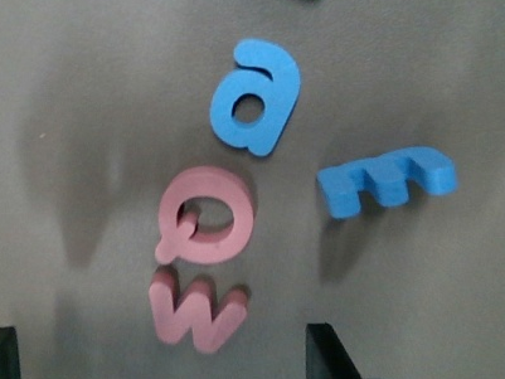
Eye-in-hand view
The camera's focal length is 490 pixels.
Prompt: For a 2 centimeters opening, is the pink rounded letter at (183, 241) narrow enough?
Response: No.

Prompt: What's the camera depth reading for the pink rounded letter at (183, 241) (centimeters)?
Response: 16.3 centimeters.

